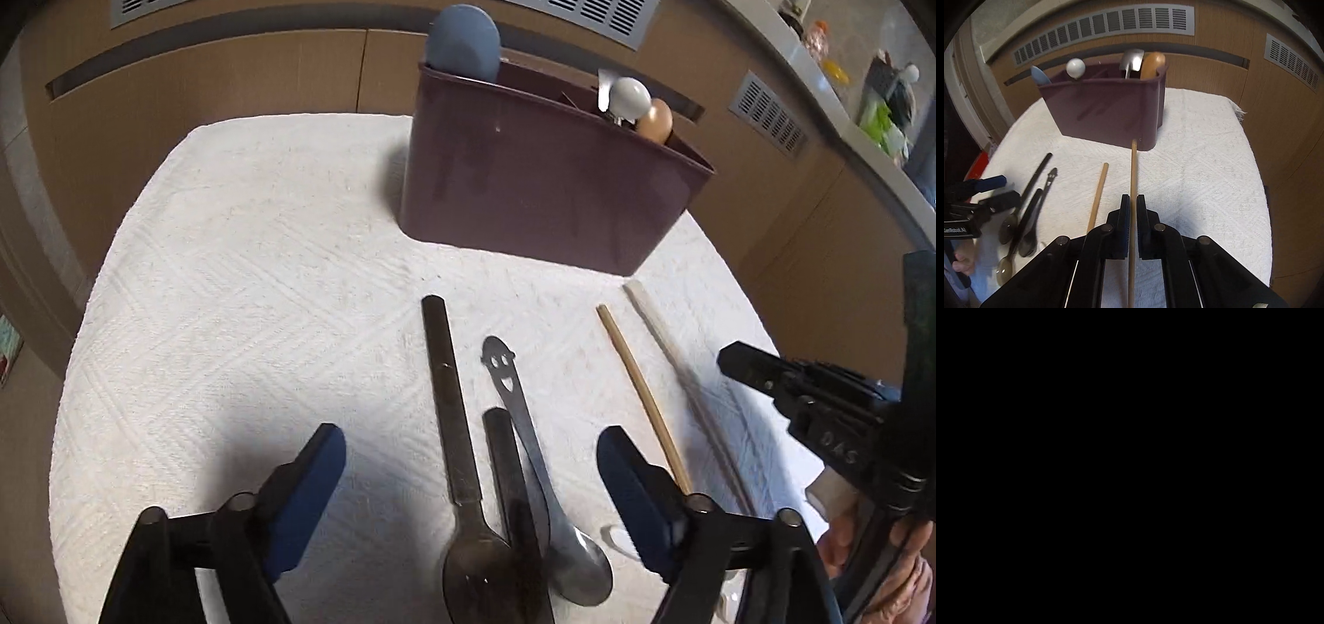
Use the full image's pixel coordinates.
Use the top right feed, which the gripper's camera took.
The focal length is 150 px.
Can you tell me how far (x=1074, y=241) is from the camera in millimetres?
71

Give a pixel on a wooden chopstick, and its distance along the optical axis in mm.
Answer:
[1133, 171], 168 mm

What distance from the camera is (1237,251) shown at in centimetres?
10.5

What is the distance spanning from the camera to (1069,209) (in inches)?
6.25

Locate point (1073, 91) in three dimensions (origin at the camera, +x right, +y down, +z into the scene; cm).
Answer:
(-7.4, -8.6, 15.7)

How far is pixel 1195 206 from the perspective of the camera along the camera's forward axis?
14.8 cm

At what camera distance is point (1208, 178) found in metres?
0.168

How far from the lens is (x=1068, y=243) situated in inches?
2.53

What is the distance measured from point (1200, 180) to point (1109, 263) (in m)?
0.142

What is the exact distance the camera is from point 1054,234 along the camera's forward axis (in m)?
0.139

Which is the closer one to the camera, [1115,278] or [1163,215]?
[1115,278]

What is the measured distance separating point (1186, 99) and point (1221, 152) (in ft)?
0.526

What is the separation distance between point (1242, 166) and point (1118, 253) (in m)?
0.203

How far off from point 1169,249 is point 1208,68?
1.238 ft

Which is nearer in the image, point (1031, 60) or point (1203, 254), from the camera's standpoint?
point (1203, 254)

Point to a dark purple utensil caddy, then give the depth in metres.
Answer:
[1108,111], 0.168 metres

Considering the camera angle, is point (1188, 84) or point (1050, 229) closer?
point (1050, 229)

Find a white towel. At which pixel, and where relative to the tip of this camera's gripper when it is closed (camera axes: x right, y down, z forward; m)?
(1205, 165), offset (0.096, -0.030, 0.051)

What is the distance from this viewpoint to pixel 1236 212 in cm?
13.4

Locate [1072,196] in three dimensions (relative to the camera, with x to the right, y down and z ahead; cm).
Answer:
(-7.7, 4.5, 17.0)
